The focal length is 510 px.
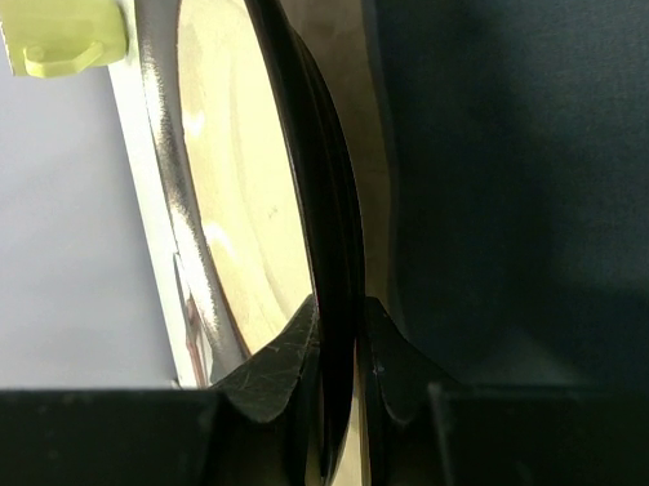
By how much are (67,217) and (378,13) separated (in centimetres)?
70.4

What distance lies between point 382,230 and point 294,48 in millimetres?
79

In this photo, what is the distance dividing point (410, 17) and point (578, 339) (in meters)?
0.10

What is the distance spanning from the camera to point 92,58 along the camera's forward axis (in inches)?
20.60

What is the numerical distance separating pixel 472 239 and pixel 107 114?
725 millimetres

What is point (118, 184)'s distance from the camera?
766 mm

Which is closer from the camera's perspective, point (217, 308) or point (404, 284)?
point (404, 284)

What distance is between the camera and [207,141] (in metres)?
0.24

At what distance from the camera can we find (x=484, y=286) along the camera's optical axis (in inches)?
5.58

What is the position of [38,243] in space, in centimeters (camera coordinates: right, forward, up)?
(-40.5, 72.8, 0.0)

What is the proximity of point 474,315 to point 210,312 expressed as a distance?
16.0 centimetres

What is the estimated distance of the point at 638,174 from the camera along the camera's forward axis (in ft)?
0.32

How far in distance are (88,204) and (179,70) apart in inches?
23.13

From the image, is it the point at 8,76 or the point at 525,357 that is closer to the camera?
the point at 525,357

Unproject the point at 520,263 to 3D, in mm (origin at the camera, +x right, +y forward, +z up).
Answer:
(51, 129, -5)

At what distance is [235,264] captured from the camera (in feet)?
0.83

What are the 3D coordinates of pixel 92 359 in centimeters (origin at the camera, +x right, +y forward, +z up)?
(-35.4, 78.7, -17.7)

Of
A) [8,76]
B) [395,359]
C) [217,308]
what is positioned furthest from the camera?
[8,76]

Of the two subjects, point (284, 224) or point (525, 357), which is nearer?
point (525, 357)

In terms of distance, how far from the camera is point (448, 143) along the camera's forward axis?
0.459 feet

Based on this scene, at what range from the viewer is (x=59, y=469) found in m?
0.03

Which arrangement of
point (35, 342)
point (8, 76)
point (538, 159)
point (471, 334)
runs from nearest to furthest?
point (538, 159)
point (471, 334)
point (8, 76)
point (35, 342)

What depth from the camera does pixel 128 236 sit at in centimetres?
78.4
